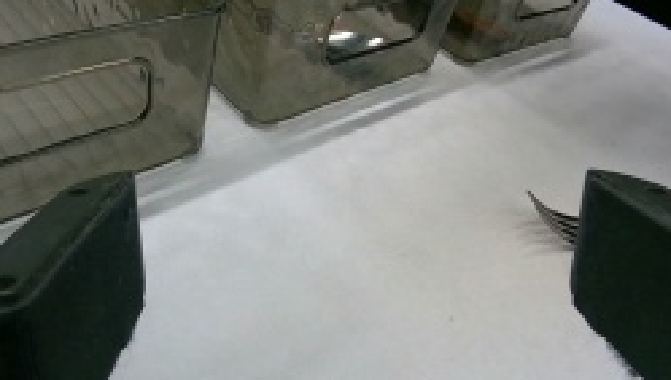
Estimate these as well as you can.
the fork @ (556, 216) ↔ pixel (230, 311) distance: 175 mm
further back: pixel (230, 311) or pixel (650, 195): pixel (230, 311)
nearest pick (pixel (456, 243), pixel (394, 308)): pixel (394, 308)
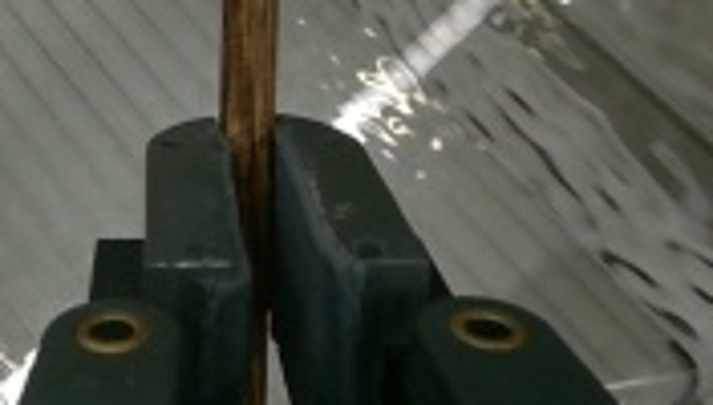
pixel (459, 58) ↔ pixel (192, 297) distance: 174 mm
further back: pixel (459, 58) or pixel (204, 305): pixel (459, 58)
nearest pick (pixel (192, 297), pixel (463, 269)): pixel (192, 297)
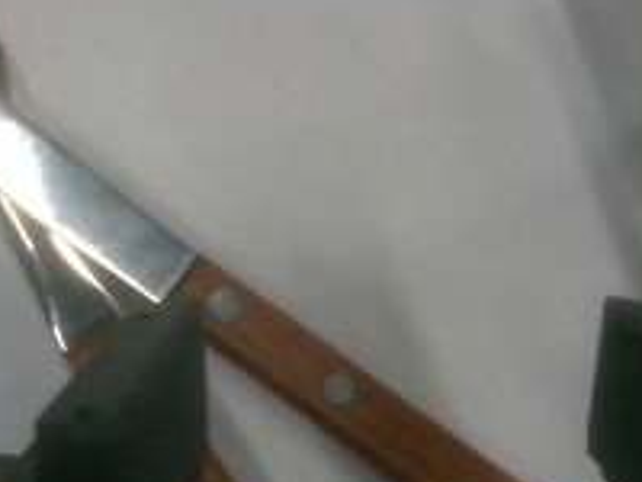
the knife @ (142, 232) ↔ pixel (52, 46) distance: 43 mm
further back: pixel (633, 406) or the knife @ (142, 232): the knife @ (142, 232)
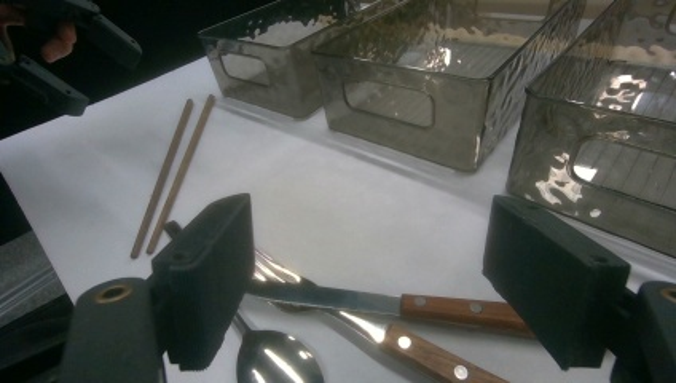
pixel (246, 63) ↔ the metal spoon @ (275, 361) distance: 297 mm
